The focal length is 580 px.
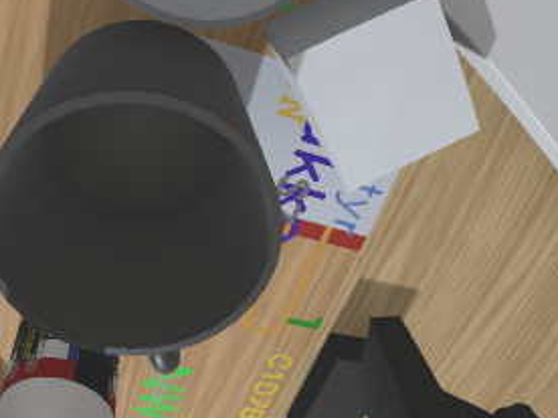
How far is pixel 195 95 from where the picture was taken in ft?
0.473

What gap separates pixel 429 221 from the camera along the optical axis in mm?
285

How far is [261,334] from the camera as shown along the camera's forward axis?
0.302 m

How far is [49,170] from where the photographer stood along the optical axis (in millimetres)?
218

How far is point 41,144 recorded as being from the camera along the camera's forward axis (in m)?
0.214

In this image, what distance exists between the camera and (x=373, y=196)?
0.272m

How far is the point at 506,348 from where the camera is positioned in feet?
1.128

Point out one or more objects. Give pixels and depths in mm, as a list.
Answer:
- block (375, 75): 186 mm
- mug (132, 198): 246 mm
